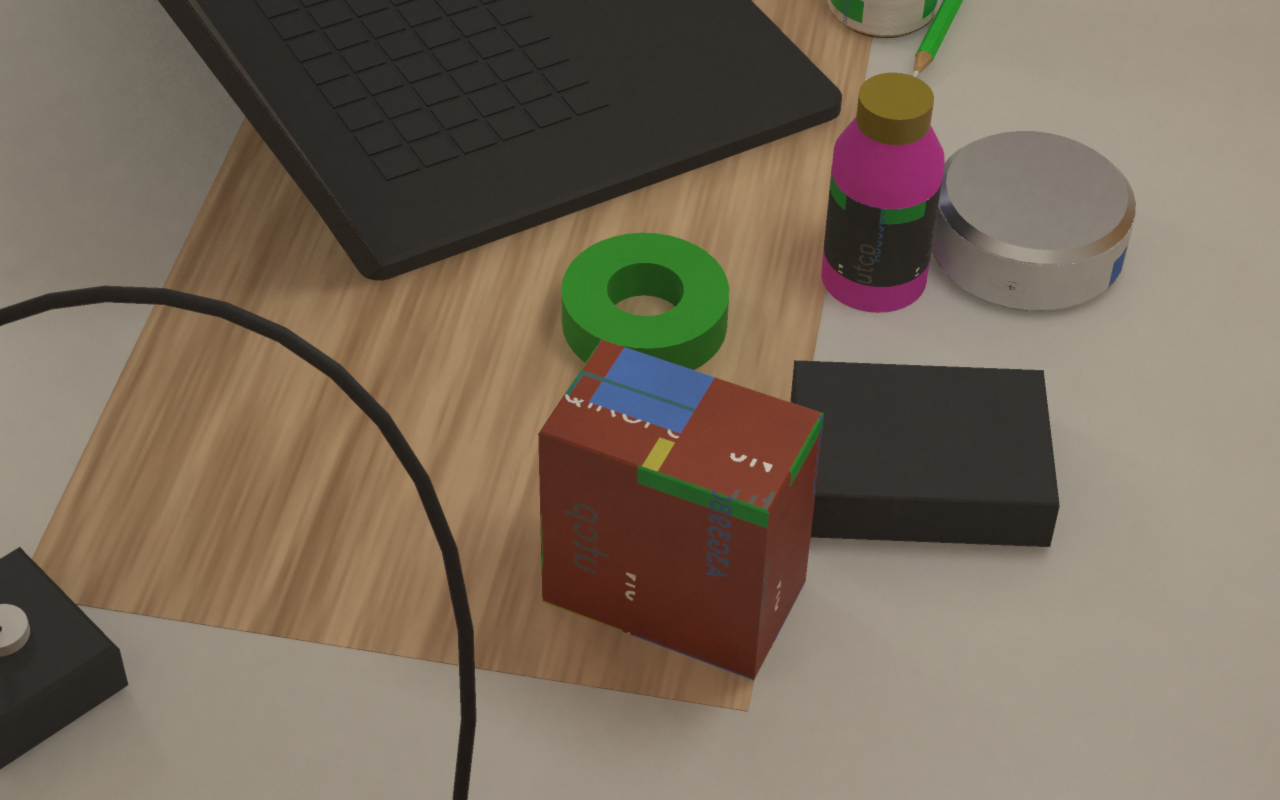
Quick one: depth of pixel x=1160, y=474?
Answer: Its depth is about 0.890m.
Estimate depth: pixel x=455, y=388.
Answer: Close to 0.915m.
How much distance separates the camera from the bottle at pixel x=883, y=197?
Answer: About 0.904m.
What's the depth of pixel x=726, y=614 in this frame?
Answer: Around 0.795m.
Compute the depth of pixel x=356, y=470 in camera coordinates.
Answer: Around 0.884m.
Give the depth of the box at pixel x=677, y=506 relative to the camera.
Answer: It's 0.766m away.
